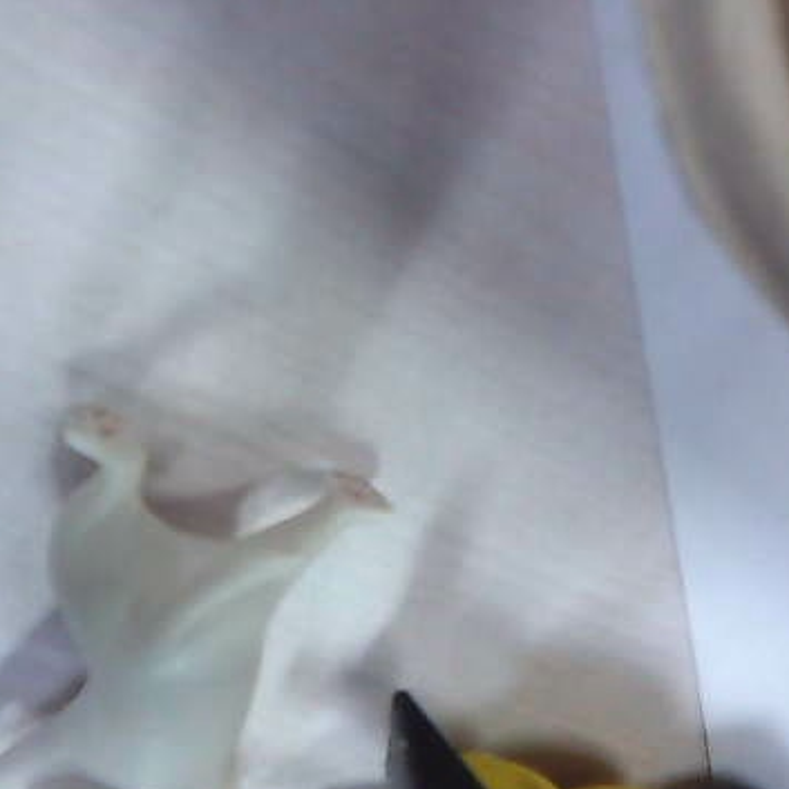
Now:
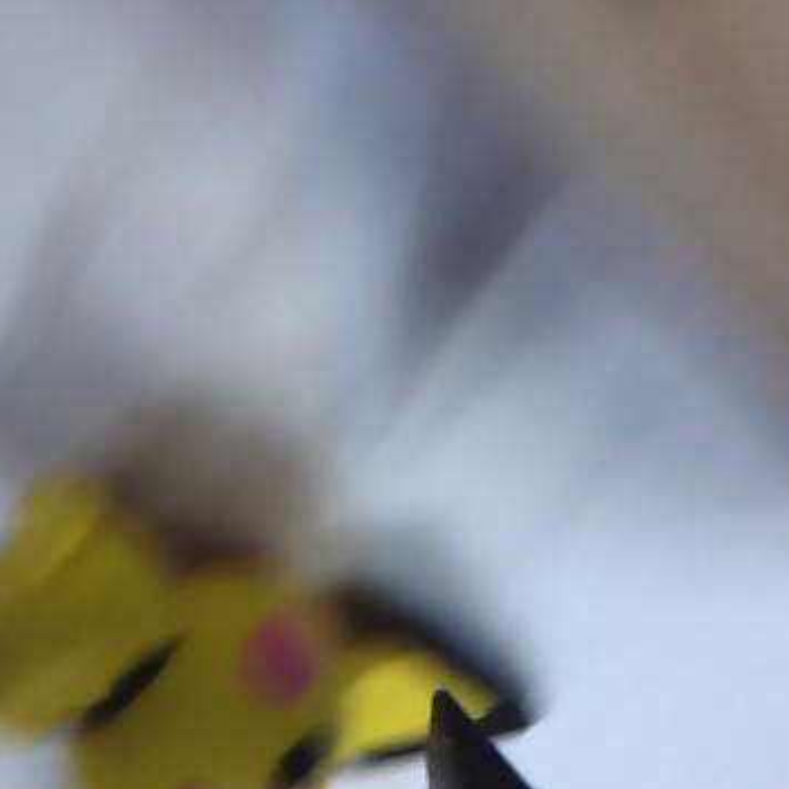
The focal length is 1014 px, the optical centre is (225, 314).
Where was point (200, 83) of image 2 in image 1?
[582, 391]
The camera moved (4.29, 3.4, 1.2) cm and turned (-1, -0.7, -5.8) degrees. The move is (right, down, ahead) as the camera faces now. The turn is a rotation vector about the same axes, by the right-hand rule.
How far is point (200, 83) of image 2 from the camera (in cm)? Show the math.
Same point in image 1: (582, 391)
Lens distortion: small
Corrected for the turn = (582, 391) rotated by (1, 0.7, 5.8) degrees = (587, 410)
Shift in x = 587 - 200 = 387 px
Pixels from centre = 587 - 225 = 362 px
Depth = (focal length * move right - pixels from centre * move ahead) / shift = (1014 * 4.29 - 362 * 1.2) / 387 = (4350.06 - 434.4) / 387 = 3915.66 / 387 = 10.1 cm
